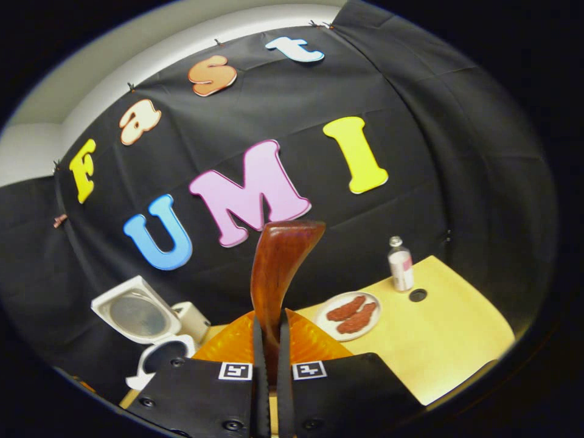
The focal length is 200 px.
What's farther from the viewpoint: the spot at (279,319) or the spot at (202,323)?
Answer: the spot at (202,323)
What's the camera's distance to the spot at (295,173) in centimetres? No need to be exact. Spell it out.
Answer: sixty-two centimetres
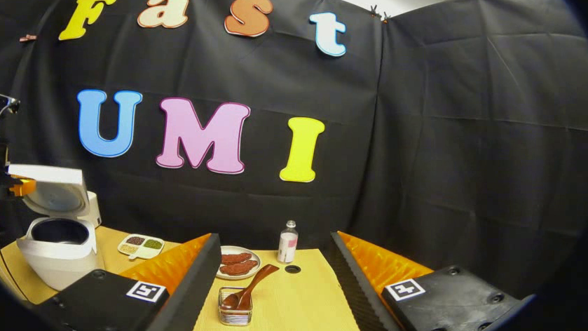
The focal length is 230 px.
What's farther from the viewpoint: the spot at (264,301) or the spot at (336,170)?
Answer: the spot at (336,170)
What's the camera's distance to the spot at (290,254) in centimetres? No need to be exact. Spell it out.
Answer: seventy-one centimetres
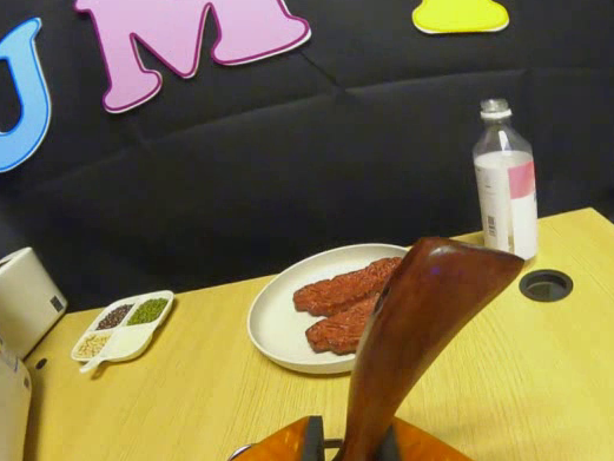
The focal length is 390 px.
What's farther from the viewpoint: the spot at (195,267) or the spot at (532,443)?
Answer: the spot at (195,267)
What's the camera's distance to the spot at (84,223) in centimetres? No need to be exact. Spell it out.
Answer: sixty-two centimetres
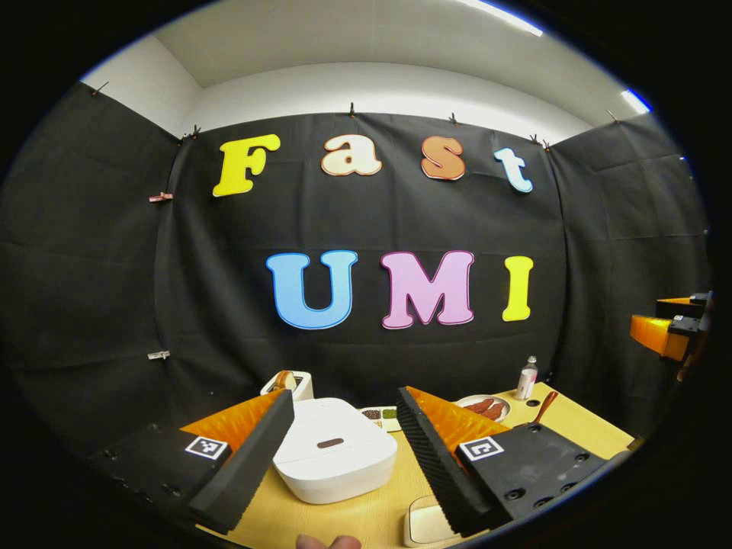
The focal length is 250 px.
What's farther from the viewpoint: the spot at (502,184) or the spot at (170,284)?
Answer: the spot at (502,184)
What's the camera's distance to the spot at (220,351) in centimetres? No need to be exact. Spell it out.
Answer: seventy-seven centimetres
